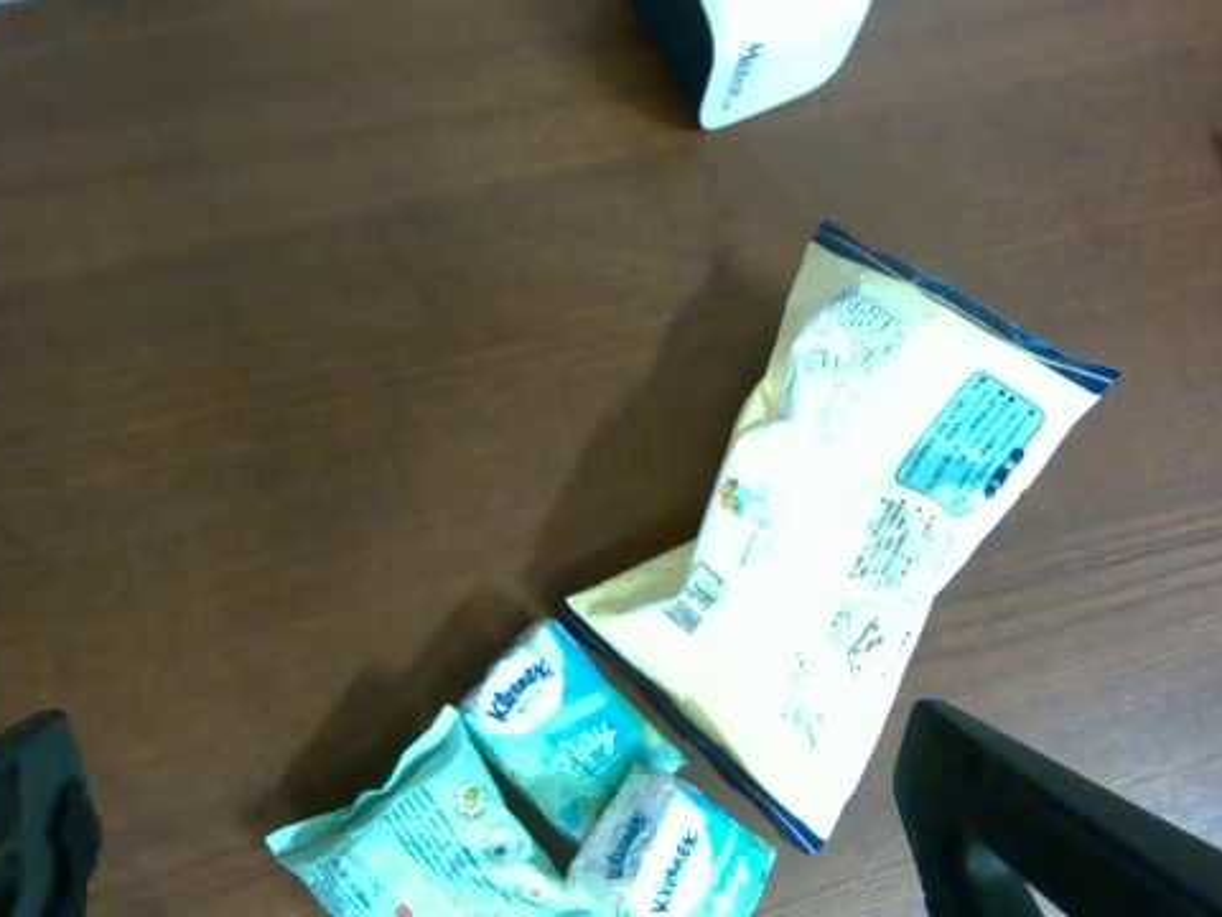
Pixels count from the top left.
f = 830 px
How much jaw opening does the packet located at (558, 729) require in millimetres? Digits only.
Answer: 62
